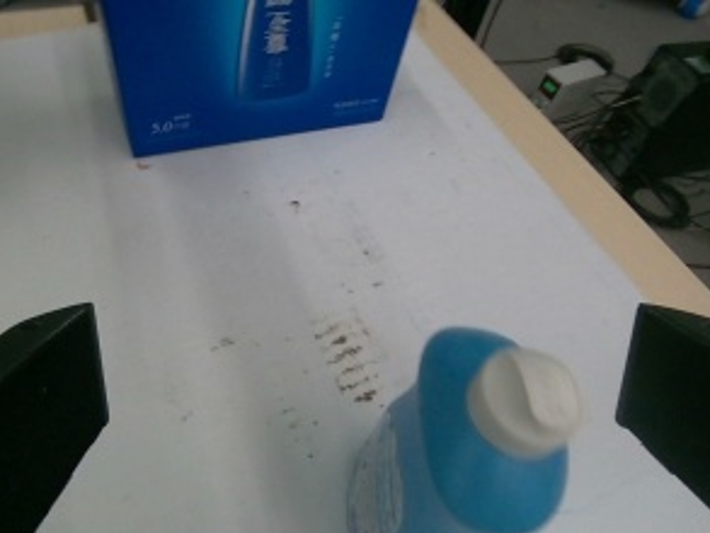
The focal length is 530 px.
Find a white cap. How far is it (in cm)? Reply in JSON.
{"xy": [524, 403], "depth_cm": 16.1}
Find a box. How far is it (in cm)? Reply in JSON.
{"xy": [238, 69], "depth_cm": 42.5}
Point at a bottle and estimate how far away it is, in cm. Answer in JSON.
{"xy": [456, 485], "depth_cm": 17.1}
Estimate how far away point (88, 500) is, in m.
0.301
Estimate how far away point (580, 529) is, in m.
0.326
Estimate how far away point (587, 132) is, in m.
1.678
